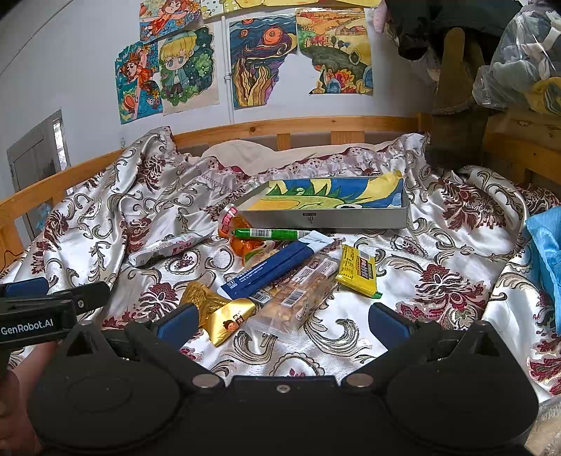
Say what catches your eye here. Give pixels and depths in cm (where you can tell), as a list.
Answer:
- long blue pack [281,263]: 34.8 cm
- blue cloth [547,242]
- clear biscuit pack [298,293]
- yellow bar [359,270]: 32.0 cm
- green stick [274,233]: 43.7 cm
- orange candy bag [244,242]: 43.4 cm

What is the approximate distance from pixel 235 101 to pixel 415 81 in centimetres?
68.5

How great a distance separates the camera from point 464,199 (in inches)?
16.68

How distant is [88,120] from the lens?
93.7 cm

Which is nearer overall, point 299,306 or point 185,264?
point 299,306

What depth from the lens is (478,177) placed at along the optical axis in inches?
15.10

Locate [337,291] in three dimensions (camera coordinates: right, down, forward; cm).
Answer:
(6.5, 5.9, 30.9)

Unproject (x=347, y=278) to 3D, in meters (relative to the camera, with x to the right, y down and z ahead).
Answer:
(0.074, 0.042, 0.300)

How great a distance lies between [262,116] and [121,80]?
704 millimetres

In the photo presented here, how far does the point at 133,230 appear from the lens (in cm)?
52.7

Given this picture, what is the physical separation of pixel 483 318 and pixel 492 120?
50.8cm

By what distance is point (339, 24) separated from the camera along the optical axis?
69.0cm

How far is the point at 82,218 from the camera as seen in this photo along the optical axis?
445mm

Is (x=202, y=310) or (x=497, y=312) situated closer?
(x=497, y=312)

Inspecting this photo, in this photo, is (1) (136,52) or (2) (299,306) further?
(1) (136,52)

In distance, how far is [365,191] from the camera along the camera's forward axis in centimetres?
60.0

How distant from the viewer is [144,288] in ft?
1.117

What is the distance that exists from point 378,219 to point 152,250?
15.92 inches
